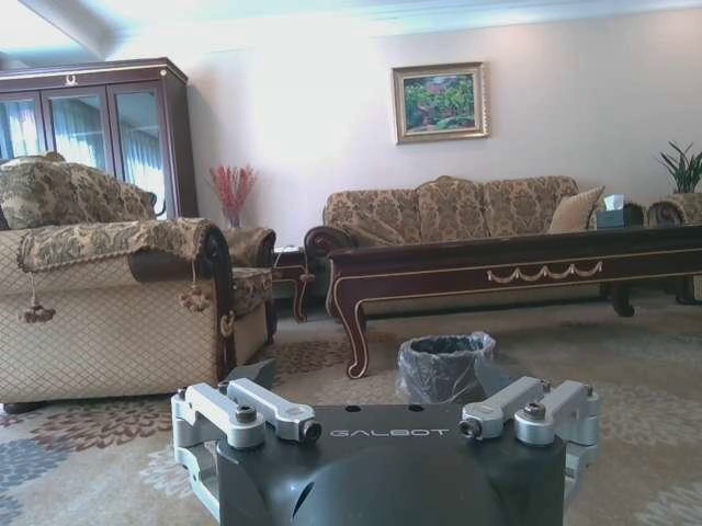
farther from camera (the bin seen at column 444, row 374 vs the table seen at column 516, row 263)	table
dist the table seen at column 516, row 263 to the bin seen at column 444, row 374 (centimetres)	84
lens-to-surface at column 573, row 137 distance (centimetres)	375
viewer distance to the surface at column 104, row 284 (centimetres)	145
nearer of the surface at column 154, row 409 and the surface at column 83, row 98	surface at column 154, row 409
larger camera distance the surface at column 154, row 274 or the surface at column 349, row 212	surface at column 349, row 212
